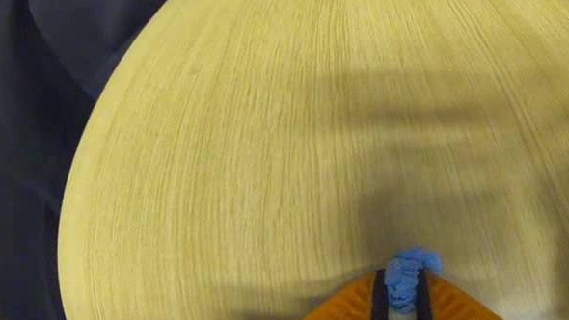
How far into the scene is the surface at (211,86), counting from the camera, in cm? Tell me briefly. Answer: Approximately 29 cm.
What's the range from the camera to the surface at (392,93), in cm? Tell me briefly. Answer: Roughly 22 cm.
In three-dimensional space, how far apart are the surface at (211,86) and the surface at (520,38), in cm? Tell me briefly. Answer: Looks like 30 cm.
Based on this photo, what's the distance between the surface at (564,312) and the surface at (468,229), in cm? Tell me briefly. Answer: About 9 cm apart.
